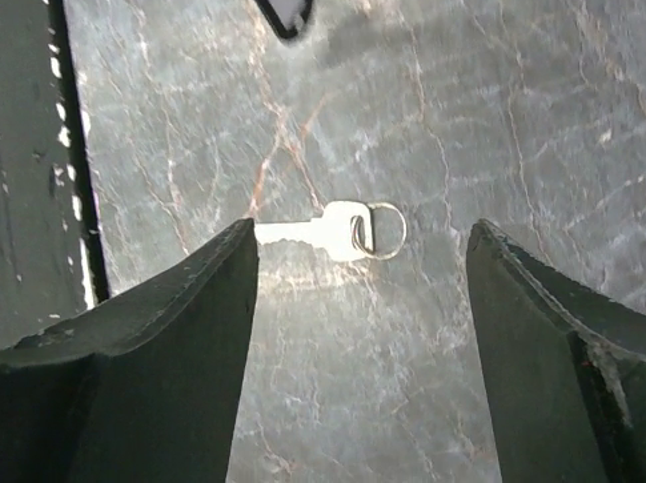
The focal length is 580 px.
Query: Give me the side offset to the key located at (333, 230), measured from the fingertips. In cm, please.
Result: Left 1.3 centimetres
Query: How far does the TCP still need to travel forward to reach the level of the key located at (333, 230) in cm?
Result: 5.0 centimetres
